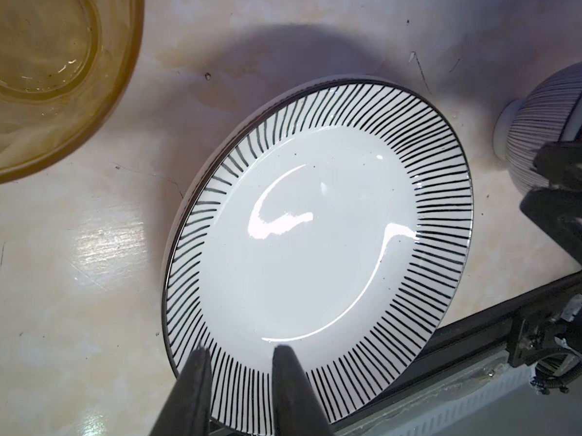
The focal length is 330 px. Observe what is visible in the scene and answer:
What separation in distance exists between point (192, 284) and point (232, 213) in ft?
0.150

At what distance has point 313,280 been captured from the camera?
9.83 inches

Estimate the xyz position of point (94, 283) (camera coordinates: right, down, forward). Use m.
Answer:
(-0.112, 0.035, 0.174)

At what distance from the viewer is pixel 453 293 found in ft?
0.854

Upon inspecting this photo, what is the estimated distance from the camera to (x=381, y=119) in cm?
19.8

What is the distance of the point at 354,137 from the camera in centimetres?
20.7

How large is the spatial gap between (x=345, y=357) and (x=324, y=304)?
3.7 centimetres

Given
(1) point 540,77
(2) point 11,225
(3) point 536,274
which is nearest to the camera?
(2) point 11,225

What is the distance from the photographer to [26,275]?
15.4cm

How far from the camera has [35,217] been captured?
0.482 feet

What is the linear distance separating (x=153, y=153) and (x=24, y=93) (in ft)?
0.207

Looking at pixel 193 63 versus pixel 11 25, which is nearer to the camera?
pixel 11 25

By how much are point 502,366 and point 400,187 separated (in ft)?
1.024

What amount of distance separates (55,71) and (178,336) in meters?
0.136

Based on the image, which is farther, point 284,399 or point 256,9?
point 256,9

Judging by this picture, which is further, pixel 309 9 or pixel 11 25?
pixel 309 9

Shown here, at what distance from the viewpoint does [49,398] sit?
184 mm

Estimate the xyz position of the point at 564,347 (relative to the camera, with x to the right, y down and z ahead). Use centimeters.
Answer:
(32.4, 14.4, 47.2)

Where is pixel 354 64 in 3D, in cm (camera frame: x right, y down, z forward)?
(3.9, -9.1, 20.8)

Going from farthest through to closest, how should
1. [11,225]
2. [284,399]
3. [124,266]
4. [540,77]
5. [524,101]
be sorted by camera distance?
[540,77] → [524,101] → [124,266] → [11,225] → [284,399]

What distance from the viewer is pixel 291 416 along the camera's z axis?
0.073 metres

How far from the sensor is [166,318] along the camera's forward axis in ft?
0.511

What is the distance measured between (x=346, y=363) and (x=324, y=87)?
0.619 feet
